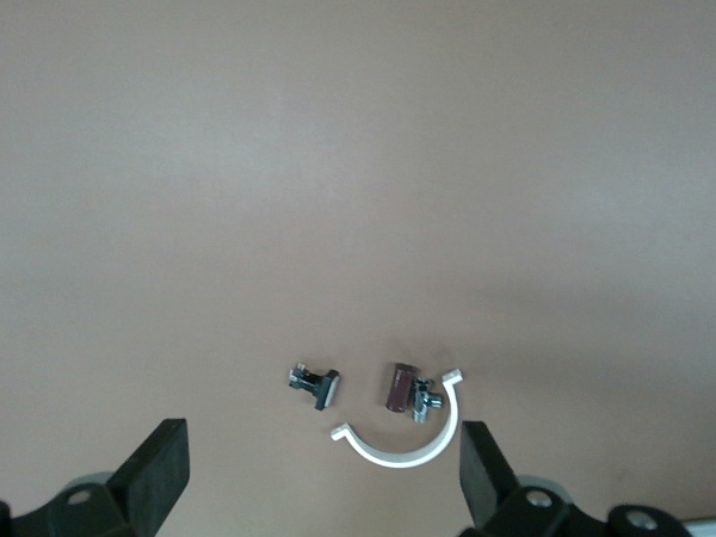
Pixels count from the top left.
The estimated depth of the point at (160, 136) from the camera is 0.624 m.
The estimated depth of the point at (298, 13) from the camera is 0.592 m.
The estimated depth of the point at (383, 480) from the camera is 0.661 m.
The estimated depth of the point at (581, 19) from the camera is 0.570 m.
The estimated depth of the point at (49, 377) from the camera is 0.681 m.
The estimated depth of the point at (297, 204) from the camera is 0.622 m.
